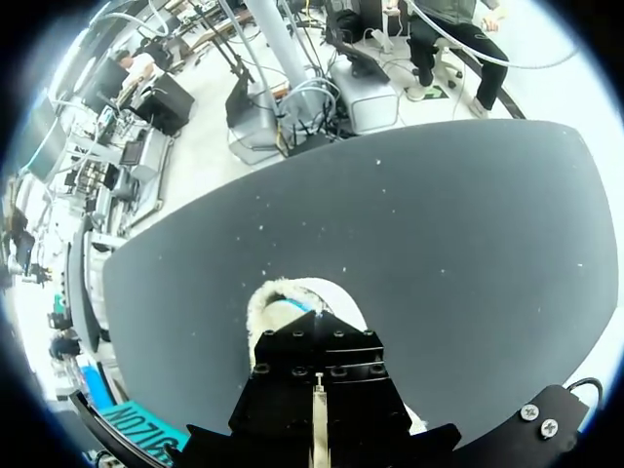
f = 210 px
**Question:** Point (353, 388) and point (354, 248): how much farther off is the second one?
**Answer:** 108 mm

**Question:** What's the depth of point (400, 141) in this frame?
**Answer:** 172 mm

**Question:** What's the depth to point (370, 179)?
**Answer:** 173 mm

